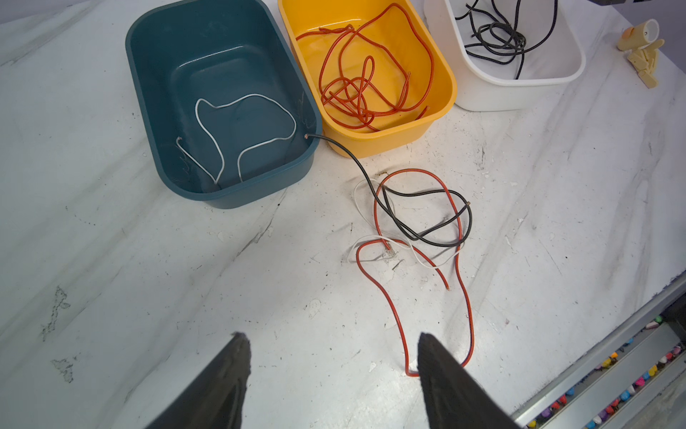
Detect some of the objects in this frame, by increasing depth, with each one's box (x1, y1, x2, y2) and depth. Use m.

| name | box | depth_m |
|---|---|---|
| black wire | [305, 133, 472, 248] | 0.287 |
| white plastic bin | [424, 0, 586, 111] | 0.295 |
| red wire | [296, 3, 435, 132] | 0.339 |
| dark blue plastic bin | [126, 0, 322, 208] | 0.340 |
| yellow plastic bin | [279, 0, 457, 158] | 0.347 |
| black wire | [455, 0, 558, 80] | 0.384 |

